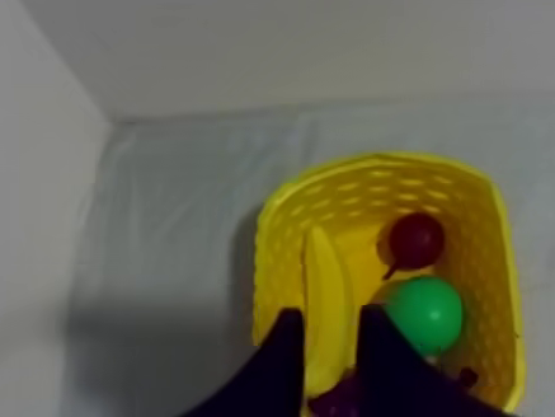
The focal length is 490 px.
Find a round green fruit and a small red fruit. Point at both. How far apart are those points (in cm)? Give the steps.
Round green fruit: pixel (427, 312), depth ≈ 36.9 cm
Small red fruit: pixel (415, 238), depth ≈ 41.5 cm
Gap across the image ≈ 5.3 cm
Depth gap = 41.5 − 36.9 = 4.6 cm
Total distance = √(gap across the image² + depth gap²) = √(5.3² + 4.6²) = 7.0 cm
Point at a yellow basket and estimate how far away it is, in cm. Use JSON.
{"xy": [489, 257], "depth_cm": 37.2}
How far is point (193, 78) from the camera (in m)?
0.507
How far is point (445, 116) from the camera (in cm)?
51.8
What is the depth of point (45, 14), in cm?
41.1
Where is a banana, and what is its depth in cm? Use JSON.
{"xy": [329, 301], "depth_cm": 42.5}
